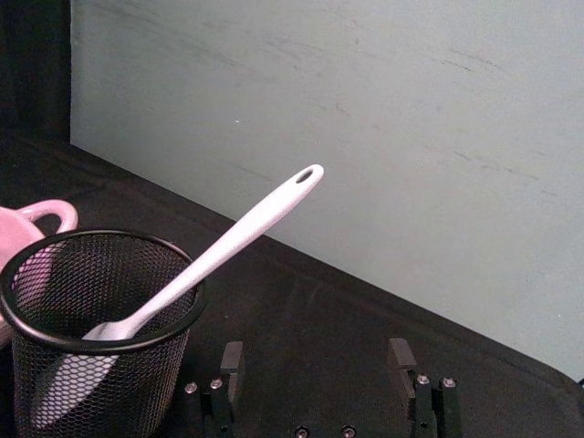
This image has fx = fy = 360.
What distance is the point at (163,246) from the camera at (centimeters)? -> 21.5
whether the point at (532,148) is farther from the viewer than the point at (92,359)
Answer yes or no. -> yes
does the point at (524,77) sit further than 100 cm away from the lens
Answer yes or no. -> no
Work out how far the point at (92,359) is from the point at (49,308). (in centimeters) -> 7.6
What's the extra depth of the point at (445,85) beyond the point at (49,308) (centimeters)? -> 40.0
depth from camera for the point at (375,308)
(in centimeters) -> 39.0
